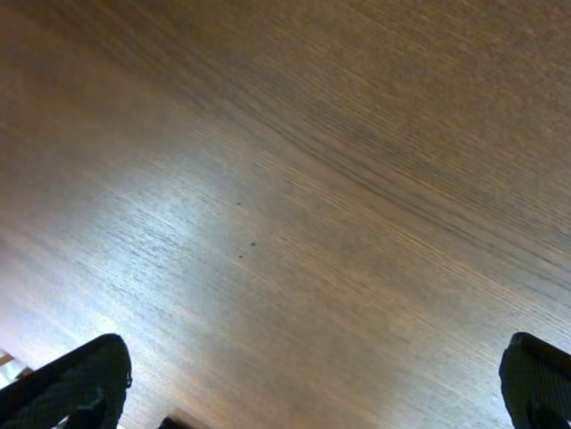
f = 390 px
Let me know whether pixel [355, 38] is farther from the camera than 100 millimetres. Format: JSON
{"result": true}
What depth does the camera see pixel [418, 279] at (millimeters)? A rough figure will do. Format: JSON
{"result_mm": 260}
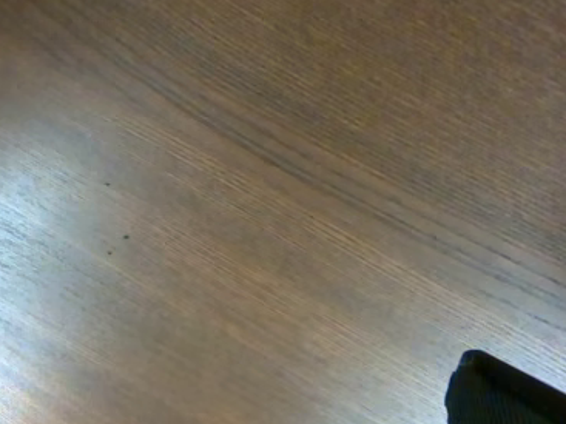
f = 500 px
Let me know whether pixel [101, 77] is farther from the camera than 600 millimetres. Format: JSON
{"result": false}
What depth does the camera see pixel [25, 228] at (millimeters)? A rough figure will do. Format: JSON
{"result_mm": 299}
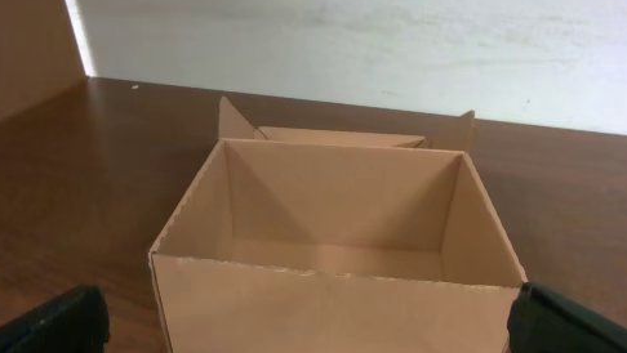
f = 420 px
Let me know whether pixel [559, 86] is farther from the camera than 300 millimetres. Format: JSON
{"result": true}
What depth does the camera see pixel [99, 125] at (millimeters)? A rough figure will do. Format: JSON
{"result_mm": 570}
